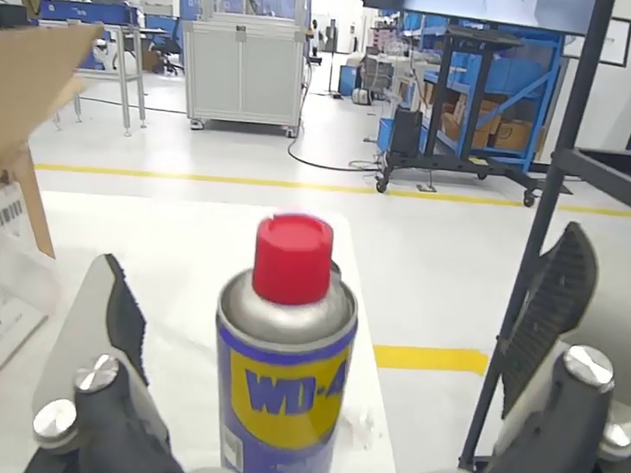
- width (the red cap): 1.2 inches
